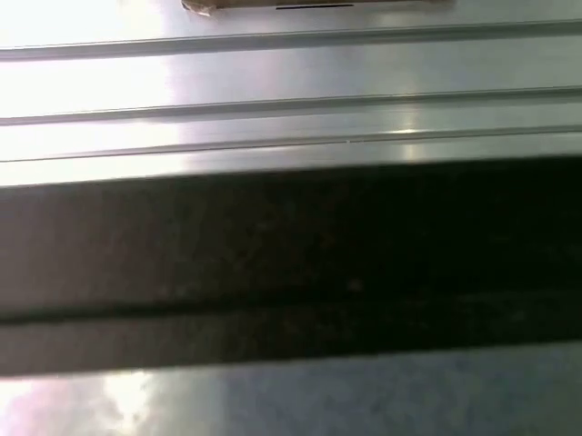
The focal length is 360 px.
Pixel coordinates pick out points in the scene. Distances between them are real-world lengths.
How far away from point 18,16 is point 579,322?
360mm

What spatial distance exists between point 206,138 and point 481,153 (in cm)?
15.6

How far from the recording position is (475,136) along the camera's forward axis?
0.20 meters

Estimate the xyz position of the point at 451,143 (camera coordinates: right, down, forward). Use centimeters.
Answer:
(9.3, -4.5, 20.5)

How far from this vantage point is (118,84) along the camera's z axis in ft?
0.66

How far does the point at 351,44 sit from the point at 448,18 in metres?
0.06

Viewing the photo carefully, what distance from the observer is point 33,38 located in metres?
0.20

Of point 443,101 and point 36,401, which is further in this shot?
point 443,101

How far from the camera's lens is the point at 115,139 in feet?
0.66

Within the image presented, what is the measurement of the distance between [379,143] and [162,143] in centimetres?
12.3

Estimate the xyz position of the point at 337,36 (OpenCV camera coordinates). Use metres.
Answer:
(0.028, -0.106, 0.205)

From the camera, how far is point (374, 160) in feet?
0.67

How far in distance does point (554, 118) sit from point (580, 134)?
18 millimetres

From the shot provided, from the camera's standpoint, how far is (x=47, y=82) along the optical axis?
20.2 centimetres

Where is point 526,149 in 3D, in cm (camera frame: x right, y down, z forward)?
(13.5, -4.1, 20.4)

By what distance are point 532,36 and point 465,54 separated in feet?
0.13

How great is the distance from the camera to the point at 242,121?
0.20 meters

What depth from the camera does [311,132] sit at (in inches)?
8.05

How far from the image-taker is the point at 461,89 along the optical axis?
0.20 meters

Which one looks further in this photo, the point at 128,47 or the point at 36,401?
the point at 128,47
